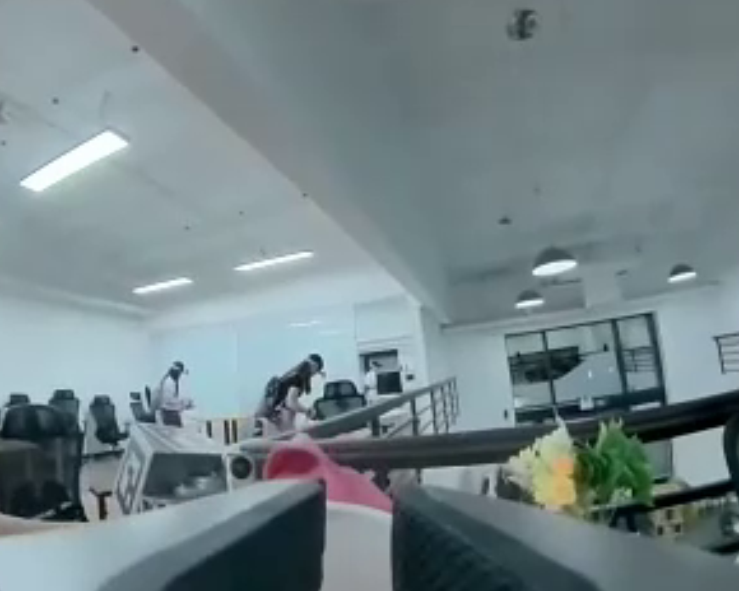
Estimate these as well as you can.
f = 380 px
- Please report the distance between the lens and the spot at pixel (x=393, y=49). Tell me briefly.
- Close to 2.61 metres.
- How far back from the lens is the spot at pixel (x=574, y=337)? Tell me briefly.
- 5.91 metres from the camera.
- Checking: how far is the spot at pixel (x=233, y=391) from the spot at pixel (x=589, y=14)? Tell me briefly.
- Around 6.08 metres.
- What's the distance to the spot at pixel (x=589, y=14) from the camera position? Tell me briefly.
- Somewhere near 2.25 metres.
- Tell me how far into the scene the spot at pixel (x=523, y=70) sits, measured from the camera. Tell me briefly.
- Its depth is about 2.83 metres.
